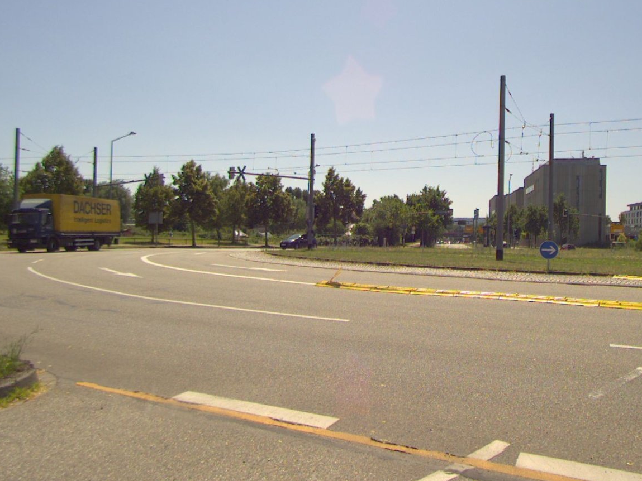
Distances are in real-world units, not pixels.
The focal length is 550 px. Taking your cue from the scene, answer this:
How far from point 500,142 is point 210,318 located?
21020mm

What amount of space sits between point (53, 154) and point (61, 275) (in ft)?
159

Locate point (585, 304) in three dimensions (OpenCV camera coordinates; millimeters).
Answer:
(4949, 1161, 9906)

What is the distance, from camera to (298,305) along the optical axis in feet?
32.4

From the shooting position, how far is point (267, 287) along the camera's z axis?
1275 cm

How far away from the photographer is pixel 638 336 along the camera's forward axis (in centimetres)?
709

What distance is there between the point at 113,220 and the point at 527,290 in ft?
124

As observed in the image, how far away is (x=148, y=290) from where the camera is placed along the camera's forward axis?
12077 mm

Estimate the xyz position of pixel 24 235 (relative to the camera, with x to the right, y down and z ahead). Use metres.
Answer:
(-18.45, -0.31, 36.51)

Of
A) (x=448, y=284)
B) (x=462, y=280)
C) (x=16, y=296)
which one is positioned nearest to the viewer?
(x=16, y=296)

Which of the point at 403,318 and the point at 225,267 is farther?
the point at 225,267

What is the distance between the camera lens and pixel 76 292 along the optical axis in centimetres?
1195

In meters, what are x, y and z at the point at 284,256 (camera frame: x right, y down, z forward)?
(-1.46, 0.65, 23.26)

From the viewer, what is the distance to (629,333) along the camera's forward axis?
7.23 m

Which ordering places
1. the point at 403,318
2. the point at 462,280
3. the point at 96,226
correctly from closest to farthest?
the point at 403,318 → the point at 462,280 → the point at 96,226

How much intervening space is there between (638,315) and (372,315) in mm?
4426

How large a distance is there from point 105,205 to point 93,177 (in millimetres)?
9841

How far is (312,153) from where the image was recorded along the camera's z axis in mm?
42783

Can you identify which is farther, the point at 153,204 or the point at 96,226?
the point at 153,204

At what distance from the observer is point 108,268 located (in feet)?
59.3

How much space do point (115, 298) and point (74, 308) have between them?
1.15 meters

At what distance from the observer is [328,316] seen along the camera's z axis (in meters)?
8.66

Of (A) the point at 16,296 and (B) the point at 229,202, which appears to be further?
(B) the point at 229,202
